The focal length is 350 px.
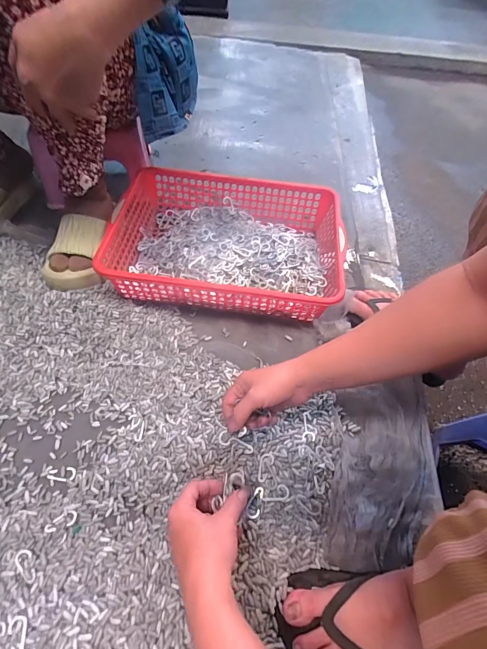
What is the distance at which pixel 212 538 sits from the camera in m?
0.313

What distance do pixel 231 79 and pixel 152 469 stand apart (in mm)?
1225

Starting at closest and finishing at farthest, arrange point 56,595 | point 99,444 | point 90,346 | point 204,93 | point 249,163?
point 56,595 < point 99,444 < point 90,346 < point 249,163 < point 204,93

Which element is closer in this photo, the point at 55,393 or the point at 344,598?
the point at 344,598

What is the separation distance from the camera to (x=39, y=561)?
41.0cm

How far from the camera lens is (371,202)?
0.864m

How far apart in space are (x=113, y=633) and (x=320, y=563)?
236mm

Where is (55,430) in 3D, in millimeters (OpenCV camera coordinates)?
(-271, 153, 498)

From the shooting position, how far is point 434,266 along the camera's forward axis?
92.0cm

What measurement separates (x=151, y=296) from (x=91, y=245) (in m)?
0.139

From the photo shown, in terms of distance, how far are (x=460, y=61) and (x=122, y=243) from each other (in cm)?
205.2

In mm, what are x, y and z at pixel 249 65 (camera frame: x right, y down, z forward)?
(23, -949, 1271)

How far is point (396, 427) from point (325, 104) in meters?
1.065

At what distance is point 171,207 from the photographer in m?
0.755

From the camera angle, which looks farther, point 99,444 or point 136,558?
point 99,444

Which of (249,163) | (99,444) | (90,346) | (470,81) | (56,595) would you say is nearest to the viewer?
(56,595)

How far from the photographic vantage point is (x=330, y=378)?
0.387 meters

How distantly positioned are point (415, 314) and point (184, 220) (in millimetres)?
539

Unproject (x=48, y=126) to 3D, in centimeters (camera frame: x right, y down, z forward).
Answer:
(-26.1, -26.5, 46.4)

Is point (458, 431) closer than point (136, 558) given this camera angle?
No

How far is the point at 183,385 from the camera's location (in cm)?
54.2

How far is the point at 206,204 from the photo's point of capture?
73.7 centimetres

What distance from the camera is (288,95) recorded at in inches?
43.85
